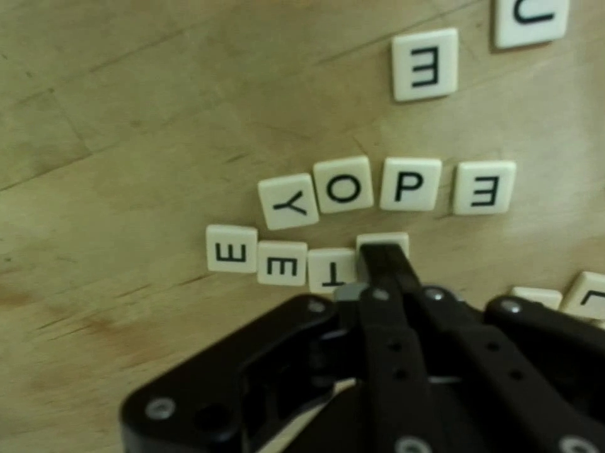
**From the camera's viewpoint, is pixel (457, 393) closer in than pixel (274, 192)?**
yes

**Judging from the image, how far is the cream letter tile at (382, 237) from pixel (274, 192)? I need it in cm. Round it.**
4

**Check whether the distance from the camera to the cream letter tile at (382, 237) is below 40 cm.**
yes

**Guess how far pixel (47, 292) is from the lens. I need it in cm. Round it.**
19

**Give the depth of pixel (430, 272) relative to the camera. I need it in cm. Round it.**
18

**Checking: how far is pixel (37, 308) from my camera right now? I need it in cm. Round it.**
19

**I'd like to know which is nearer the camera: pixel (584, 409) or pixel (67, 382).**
pixel (584, 409)

